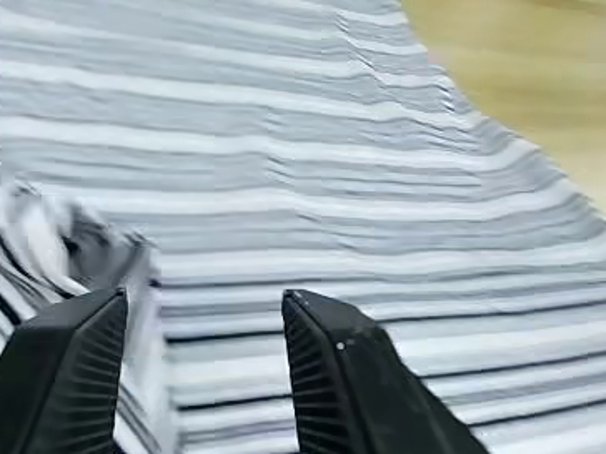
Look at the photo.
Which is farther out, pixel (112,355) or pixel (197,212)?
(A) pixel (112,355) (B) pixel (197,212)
(B)

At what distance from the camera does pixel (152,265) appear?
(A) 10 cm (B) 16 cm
(B)

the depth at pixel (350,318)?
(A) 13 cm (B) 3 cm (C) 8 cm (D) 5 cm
(C)

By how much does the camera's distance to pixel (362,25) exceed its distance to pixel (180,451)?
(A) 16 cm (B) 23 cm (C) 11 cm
(B)

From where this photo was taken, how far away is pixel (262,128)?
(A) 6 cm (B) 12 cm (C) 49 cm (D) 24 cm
(D)

